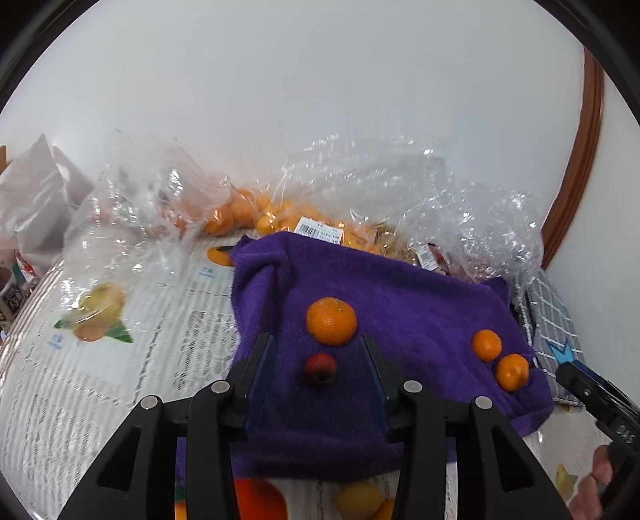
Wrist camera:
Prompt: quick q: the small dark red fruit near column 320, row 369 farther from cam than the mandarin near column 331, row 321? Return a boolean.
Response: False

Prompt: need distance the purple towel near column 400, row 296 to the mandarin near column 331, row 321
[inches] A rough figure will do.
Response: Around 5 in, point to point.

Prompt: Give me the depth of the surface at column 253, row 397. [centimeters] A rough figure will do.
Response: The surface at column 253, row 397 sits about 8 cm away.

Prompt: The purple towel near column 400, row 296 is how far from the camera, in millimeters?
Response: Close to 284 mm.

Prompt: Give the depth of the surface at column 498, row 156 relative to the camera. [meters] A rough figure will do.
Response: 0.35 m, roughly.

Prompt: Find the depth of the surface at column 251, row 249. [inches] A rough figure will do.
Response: Somewhere near 9 in.

